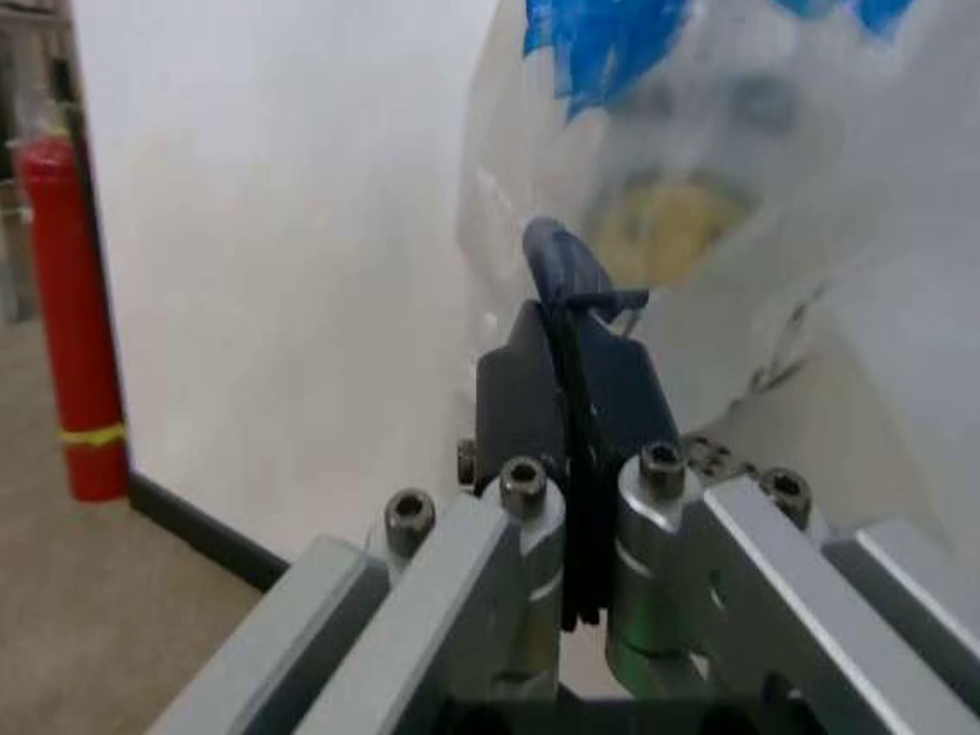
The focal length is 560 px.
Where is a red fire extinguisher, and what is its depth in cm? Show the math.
Pixel: (66, 244)
Endpoints: (44, 322), (105, 312)
Apparent span = √((105 - 44)² + (322 - 312)²) = 62 px
Actual span ≈ 9.3 cm
Distance from the camera = focal length × actual span / apparent span = 560 × 9.3 / 62 = 84.0 cm
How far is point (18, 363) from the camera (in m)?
1.306
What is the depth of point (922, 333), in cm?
35.6
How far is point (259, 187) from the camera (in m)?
0.617
